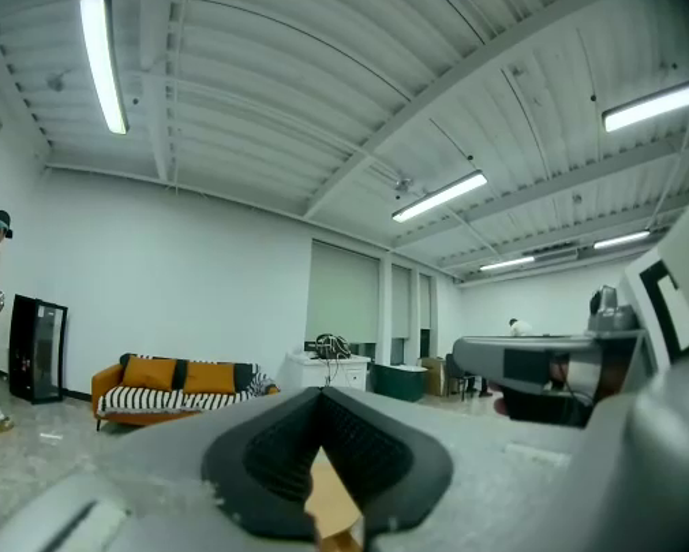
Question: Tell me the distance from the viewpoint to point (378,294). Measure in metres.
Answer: Roughly 3.668 metres from the viewpoint.

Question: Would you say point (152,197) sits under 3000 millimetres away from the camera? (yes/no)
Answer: yes

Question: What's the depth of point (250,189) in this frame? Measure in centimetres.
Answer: Point (250,189) sits about 237.1 centimetres away.

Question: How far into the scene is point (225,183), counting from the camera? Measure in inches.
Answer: Looks like 86.1 inches.

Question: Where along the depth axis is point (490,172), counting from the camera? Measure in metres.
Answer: Maybe 1.993 metres.

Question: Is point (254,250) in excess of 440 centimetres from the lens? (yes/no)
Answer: no

